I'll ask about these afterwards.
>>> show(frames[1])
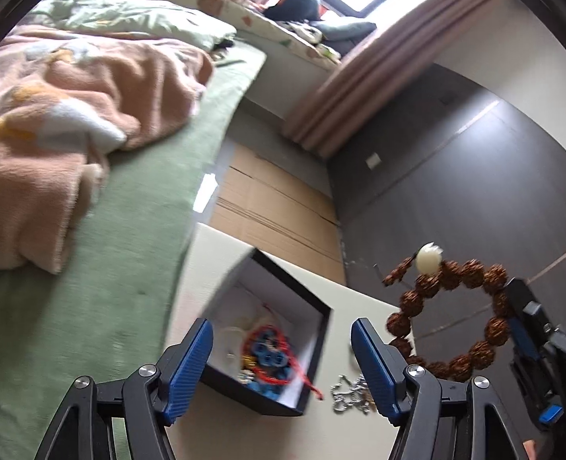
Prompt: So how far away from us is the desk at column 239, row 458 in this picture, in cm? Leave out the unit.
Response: 14.1

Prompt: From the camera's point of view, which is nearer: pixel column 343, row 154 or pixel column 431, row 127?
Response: pixel column 431, row 127

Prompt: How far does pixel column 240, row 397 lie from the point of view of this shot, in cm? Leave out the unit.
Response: 16.1

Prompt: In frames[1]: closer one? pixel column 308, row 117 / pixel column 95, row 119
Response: pixel column 95, row 119

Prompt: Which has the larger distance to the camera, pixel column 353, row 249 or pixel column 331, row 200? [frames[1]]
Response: pixel column 331, row 200

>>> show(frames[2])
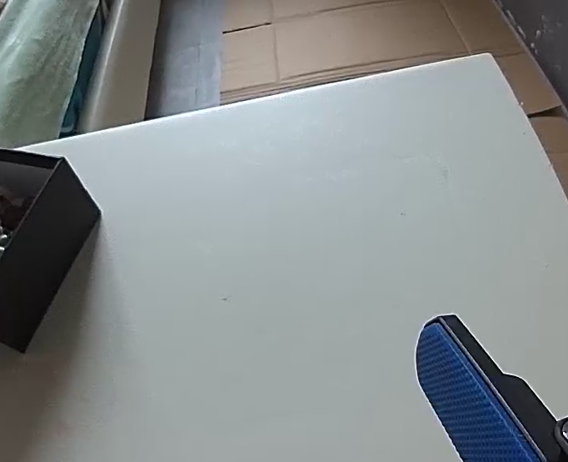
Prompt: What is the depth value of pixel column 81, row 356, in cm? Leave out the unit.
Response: 28.1

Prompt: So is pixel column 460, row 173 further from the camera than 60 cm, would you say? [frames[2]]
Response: no

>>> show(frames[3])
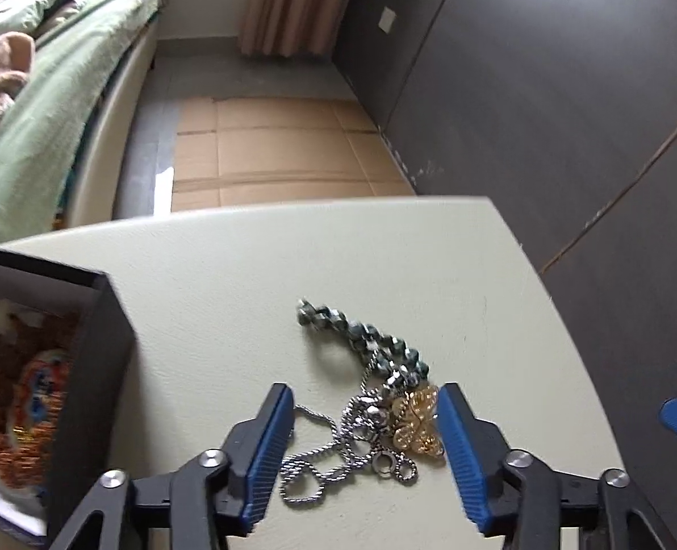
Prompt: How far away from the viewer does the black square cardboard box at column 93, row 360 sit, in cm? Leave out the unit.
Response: 11.4

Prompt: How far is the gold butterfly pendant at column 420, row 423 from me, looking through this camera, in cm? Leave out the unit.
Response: 17.4

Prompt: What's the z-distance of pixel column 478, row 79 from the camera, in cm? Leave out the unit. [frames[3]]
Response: 69.8

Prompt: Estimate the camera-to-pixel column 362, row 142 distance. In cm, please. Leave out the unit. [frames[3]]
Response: 110.2

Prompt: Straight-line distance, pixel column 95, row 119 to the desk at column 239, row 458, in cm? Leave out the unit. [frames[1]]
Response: 34.0

